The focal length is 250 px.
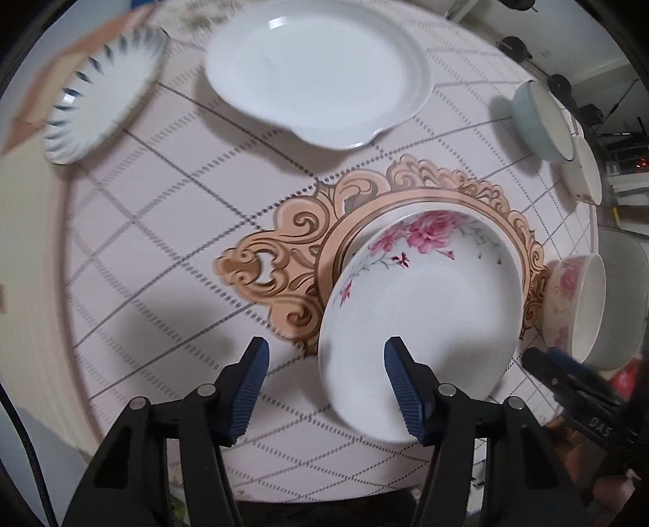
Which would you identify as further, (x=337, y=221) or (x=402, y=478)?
(x=402, y=478)

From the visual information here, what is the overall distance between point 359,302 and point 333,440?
0.423ft

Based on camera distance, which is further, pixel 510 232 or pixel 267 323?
pixel 510 232

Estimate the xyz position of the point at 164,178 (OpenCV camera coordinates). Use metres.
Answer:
(-0.122, -0.074, 0.150)

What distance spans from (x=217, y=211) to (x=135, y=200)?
0.252ft

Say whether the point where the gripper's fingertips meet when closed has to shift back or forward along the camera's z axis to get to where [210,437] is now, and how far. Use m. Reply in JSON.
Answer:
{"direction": "back", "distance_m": 0.080}

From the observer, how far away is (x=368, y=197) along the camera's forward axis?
176 millimetres

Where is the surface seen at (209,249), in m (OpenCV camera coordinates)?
(-0.082, -0.019, 0.161)

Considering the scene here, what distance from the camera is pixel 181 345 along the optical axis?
0.530ft

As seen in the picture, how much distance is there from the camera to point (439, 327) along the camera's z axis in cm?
18.9

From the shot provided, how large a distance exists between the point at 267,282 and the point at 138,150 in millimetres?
161

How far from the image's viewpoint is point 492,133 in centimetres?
19.6

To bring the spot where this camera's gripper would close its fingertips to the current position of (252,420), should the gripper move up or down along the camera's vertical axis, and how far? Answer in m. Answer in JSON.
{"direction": "down", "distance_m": 0.084}

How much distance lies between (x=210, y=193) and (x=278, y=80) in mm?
113

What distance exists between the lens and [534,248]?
0.21 m

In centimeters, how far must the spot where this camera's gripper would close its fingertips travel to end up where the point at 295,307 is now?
4.9

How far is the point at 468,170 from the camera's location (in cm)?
19.0

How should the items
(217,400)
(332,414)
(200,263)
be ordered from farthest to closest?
(332,414)
(200,263)
(217,400)

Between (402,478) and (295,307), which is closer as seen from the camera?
(295,307)

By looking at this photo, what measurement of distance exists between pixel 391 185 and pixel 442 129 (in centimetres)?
8.8

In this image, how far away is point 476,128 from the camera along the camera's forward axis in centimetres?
19.1

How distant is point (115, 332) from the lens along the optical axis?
5.95 inches

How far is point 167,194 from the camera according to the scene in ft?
0.50

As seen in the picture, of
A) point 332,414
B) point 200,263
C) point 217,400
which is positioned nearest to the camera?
point 217,400

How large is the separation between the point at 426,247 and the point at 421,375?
0.391 feet

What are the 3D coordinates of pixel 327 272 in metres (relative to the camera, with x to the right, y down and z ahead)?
(0.001, -0.003, 0.174)

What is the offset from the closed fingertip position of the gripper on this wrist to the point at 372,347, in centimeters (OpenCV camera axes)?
(3.6, 1.8, 4.7)
